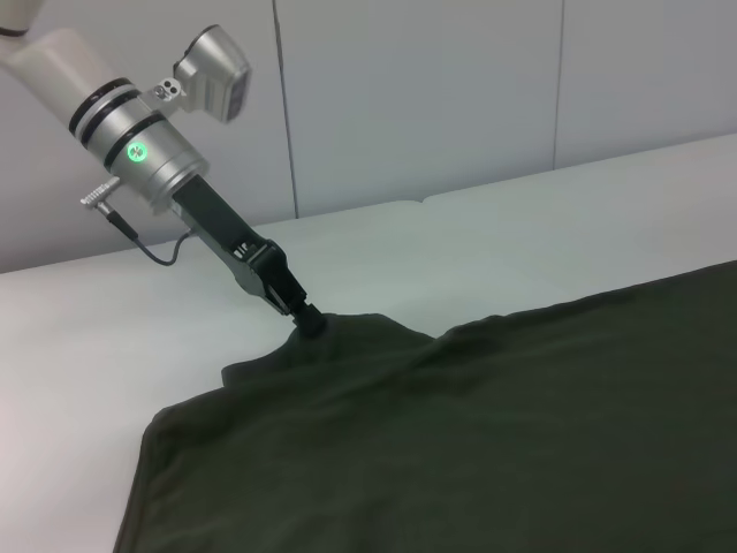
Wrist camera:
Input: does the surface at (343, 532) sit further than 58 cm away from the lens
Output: No
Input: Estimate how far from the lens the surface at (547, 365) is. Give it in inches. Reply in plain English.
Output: The camera is separated from the surface at (547, 365) by 20.5 in.
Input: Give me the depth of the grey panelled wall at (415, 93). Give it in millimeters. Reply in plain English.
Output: The camera is separated from the grey panelled wall at (415, 93) by 880 mm.
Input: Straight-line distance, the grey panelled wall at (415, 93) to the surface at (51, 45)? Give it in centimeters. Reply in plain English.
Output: A straight line from the grey panelled wall at (415, 93) to the surface at (51, 45) would be 49.8 cm long.
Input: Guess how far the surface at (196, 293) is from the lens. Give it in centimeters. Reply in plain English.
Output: From the viewpoint of this photo, the surface at (196, 293) is 68.4 cm away.
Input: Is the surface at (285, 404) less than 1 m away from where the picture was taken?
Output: Yes
